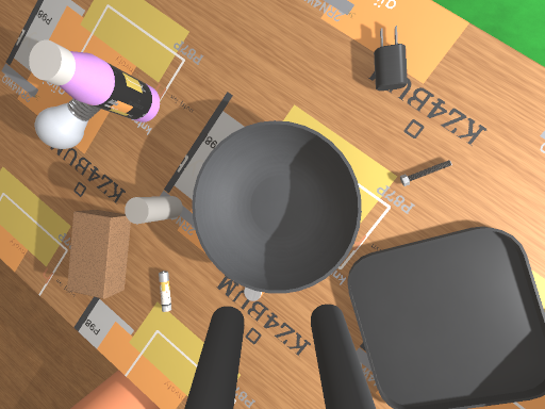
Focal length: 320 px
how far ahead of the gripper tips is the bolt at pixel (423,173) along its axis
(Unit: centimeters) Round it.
18
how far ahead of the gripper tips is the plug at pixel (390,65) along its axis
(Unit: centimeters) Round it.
20
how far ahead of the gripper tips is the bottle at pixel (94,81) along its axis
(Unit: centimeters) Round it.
17
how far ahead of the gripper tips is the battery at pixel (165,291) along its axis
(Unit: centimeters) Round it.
20
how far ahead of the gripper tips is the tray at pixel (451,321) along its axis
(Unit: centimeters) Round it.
14
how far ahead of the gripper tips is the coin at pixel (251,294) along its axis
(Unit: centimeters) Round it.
19
